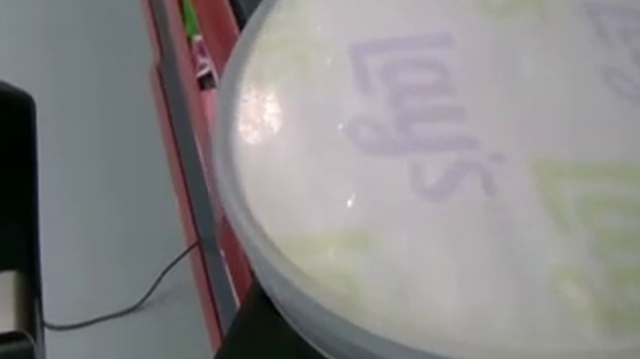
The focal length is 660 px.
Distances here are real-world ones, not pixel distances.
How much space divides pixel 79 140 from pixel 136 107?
143 millimetres

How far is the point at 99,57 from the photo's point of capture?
173.1 cm

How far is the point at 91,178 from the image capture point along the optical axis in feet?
4.922

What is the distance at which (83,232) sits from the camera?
1415mm

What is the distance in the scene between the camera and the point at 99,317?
1299 mm

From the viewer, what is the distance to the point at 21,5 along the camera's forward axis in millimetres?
1881

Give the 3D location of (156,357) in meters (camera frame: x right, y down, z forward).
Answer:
(-0.285, 0.317, 1.241)

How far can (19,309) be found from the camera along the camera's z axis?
0.459 m

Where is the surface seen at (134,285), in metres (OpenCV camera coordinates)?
(-0.349, 0.201, 1.334)

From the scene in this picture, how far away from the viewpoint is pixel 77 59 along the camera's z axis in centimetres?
173.7

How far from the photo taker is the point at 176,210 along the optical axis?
4.689ft

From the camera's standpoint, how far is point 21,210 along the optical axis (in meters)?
0.504

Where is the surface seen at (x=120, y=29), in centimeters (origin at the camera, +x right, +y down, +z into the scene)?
(-51.8, -39.7, 179.7)
